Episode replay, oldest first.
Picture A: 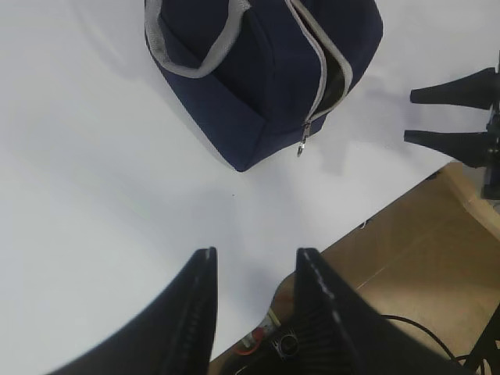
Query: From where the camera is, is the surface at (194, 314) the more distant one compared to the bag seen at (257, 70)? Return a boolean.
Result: false
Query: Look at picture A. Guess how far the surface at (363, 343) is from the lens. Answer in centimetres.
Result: 7.0
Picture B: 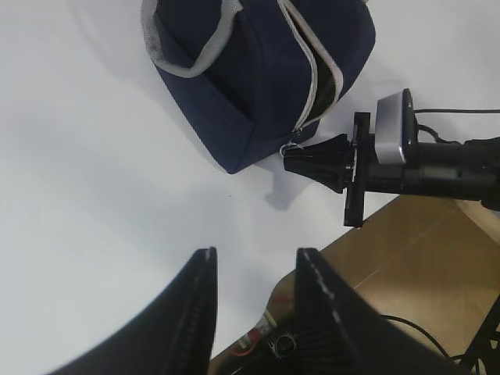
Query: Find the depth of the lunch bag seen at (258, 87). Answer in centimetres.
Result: 35.4
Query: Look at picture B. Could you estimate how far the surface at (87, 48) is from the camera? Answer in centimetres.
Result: 52.6
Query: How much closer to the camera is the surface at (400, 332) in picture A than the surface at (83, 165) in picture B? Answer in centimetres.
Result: 39.4
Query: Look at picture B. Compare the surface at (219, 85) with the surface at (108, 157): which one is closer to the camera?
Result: surface at (219, 85)
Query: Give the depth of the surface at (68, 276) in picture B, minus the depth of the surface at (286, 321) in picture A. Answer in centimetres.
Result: -64.8
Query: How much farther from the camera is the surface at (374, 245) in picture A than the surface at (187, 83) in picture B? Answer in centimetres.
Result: 88.5
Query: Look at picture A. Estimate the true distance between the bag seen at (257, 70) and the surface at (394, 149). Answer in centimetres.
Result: 28.5
